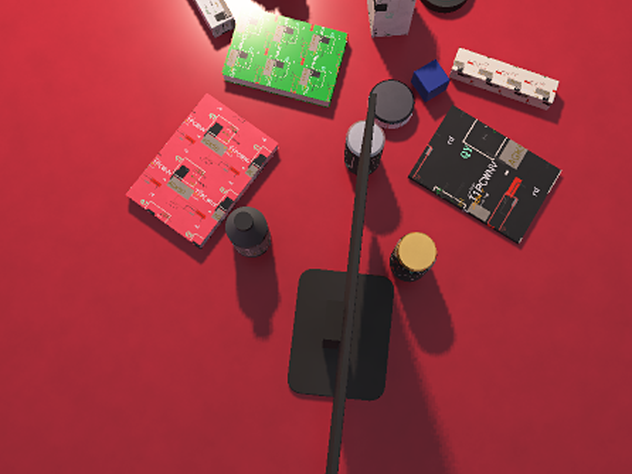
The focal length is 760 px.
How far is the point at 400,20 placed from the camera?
1374mm

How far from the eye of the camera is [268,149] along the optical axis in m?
1.363

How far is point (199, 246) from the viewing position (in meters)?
1.357

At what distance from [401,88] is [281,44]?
0.234 m

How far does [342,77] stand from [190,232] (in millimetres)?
403

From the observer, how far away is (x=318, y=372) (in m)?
1.305

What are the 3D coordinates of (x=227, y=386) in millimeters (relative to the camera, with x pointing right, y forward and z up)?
(-152, 1312, -259)

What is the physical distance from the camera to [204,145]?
4.479ft

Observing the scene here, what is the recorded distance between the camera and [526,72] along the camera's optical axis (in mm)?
1379

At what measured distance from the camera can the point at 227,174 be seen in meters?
1.355

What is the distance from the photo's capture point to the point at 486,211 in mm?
1355

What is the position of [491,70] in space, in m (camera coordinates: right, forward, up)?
(0.321, 1.380, 0.307)

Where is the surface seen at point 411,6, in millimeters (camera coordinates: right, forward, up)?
(167, 1325, 403)

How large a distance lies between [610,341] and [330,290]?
1.667ft

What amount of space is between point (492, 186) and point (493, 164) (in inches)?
1.58

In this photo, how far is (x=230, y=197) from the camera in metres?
1.347
